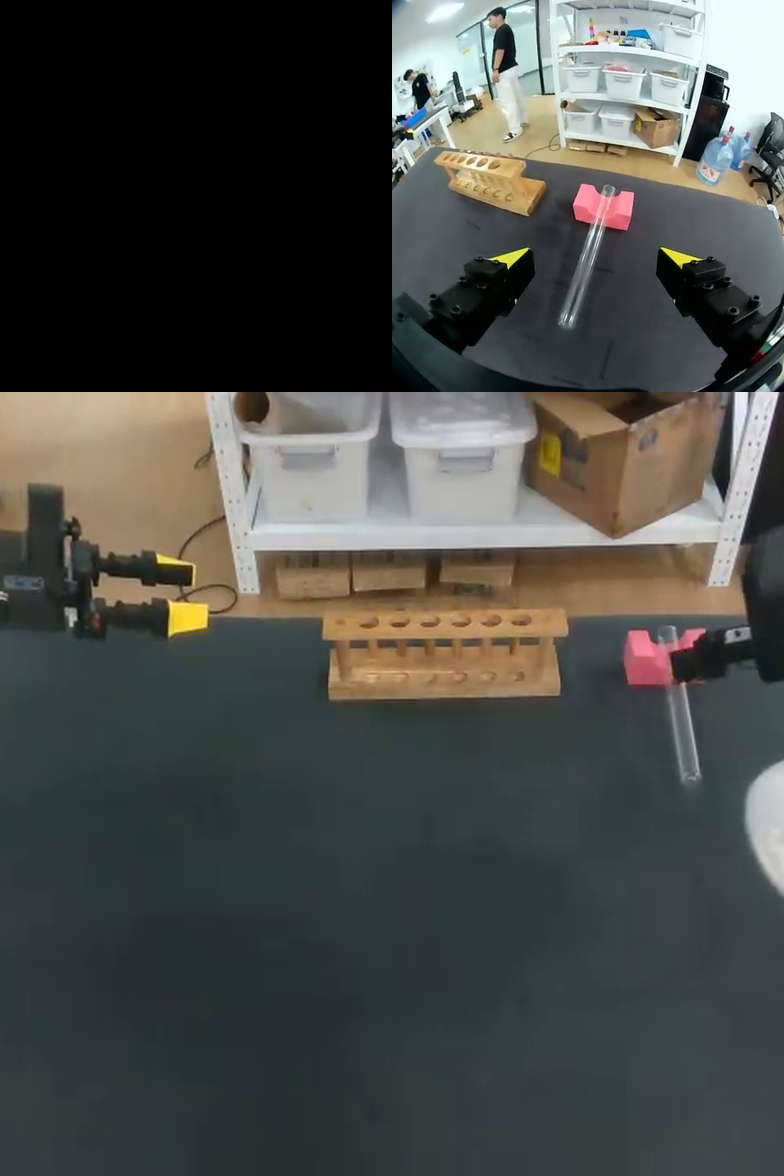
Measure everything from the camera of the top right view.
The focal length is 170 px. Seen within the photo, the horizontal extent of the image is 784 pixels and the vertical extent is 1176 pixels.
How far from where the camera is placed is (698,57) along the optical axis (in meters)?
0.752

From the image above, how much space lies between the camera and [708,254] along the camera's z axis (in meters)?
0.204

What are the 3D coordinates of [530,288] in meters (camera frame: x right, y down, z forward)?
(-0.075, 0.118, 0.191)

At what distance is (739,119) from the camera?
1.189 meters

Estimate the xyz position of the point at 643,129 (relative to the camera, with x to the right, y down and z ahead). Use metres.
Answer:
(0.473, -0.579, 1.366)

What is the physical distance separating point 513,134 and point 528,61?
2277mm

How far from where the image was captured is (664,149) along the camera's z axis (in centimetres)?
140.7

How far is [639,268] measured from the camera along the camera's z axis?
206 mm

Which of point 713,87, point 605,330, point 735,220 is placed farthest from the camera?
point 713,87

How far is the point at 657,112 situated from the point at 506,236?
152.1 centimetres

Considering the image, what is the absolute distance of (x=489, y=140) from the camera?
6.473 feet

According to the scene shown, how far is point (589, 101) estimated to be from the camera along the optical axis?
4.999ft

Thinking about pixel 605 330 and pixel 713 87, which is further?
pixel 713 87

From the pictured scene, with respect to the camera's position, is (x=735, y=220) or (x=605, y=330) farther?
(x=735, y=220)

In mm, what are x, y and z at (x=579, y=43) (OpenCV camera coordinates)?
(-98, -1218, 980)

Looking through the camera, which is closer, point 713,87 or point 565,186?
point 565,186

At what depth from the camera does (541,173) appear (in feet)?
1.080

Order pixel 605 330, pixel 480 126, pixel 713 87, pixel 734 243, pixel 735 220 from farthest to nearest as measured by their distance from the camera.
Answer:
pixel 480 126
pixel 713 87
pixel 735 220
pixel 734 243
pixel 605 330

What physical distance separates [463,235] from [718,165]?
62.96 inches

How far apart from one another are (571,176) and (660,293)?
248 millimetres

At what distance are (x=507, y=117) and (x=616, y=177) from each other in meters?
1.935

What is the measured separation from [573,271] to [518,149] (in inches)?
72.81

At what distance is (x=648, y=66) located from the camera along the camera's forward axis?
123.2 centimetres
